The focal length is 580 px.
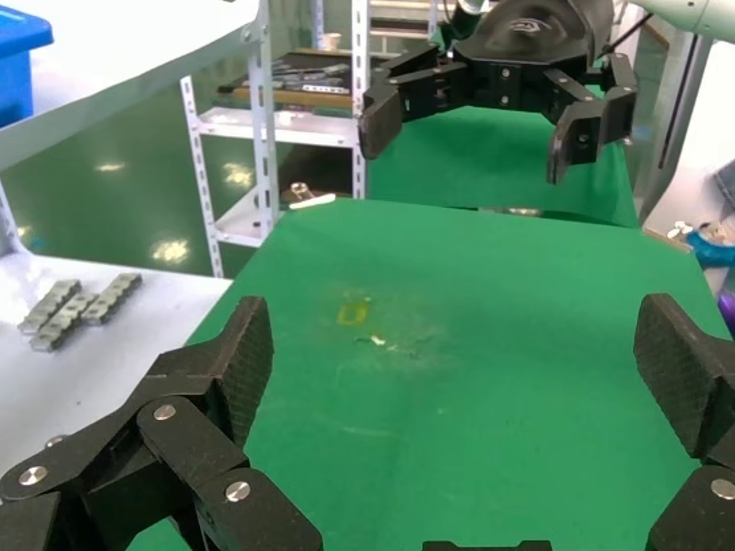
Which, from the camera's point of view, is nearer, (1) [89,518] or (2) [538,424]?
(1) [89,518]

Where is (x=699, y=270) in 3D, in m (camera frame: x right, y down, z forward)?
(0.430, -0.006, 0.712)

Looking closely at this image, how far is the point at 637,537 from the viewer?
16.67 inches

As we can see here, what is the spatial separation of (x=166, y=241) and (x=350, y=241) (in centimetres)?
167.8

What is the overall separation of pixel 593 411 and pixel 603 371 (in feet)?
0.195

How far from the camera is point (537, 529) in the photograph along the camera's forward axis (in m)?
0.430

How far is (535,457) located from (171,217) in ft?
7.168

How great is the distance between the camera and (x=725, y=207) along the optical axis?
5.329 feet

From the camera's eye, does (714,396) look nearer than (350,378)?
Yes

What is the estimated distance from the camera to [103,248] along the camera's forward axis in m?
2.235

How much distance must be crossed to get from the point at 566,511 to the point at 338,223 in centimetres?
48.8

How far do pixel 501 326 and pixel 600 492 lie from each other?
21.4cm

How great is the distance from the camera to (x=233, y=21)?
64.2cm

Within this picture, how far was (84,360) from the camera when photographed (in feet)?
2.431

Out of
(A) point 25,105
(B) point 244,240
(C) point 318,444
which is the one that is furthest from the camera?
(B) point 244,240

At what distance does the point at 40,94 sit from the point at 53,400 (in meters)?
0.402

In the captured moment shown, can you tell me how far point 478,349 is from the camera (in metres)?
0.598

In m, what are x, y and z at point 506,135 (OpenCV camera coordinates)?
(0.329, -0.329, 1.336)

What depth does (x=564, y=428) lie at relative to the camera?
0.510 metres

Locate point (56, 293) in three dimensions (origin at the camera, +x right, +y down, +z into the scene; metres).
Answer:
(-0.429, 0.025, 0.830)

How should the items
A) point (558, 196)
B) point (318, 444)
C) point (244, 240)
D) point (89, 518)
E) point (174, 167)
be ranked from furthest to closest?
1. point (174, 167)
2. point (244, 240)
3. point (558, 196)
4. point (318, 444)
5. point (89, 518)

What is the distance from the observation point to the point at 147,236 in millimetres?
2293

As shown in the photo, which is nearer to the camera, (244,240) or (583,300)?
(583,300)
